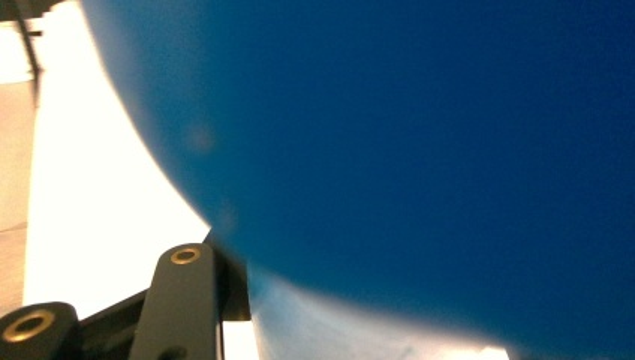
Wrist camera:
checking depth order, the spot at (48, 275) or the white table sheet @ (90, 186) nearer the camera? the spot at (48, 275)
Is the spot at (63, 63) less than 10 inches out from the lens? no
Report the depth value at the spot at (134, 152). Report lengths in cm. 28.3 centimetres
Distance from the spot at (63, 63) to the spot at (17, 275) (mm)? 229 millimetres
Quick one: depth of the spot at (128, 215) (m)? 0.241 metres
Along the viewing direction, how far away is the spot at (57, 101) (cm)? 32.2 centimetres
